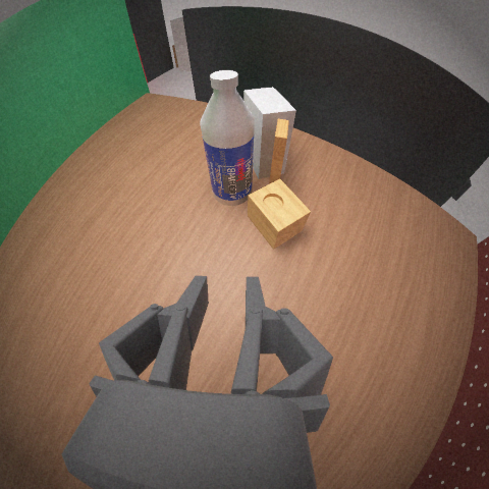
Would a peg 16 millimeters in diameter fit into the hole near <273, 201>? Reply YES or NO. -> YES
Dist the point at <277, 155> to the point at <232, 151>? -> 67 millimeters
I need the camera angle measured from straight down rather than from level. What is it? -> 25°
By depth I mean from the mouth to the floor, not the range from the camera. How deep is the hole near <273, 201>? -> 7 millimeters
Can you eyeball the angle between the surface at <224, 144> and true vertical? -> 0°
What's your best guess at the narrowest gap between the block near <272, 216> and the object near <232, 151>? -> 26 millimeters
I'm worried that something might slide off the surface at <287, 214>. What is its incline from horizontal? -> 0°
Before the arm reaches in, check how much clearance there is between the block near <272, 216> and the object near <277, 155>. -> 7 millimeters
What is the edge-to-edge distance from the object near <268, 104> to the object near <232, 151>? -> 18 millimeters
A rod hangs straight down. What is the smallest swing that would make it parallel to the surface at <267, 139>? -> 0°
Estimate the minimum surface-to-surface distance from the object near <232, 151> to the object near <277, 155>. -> 28 millimeters
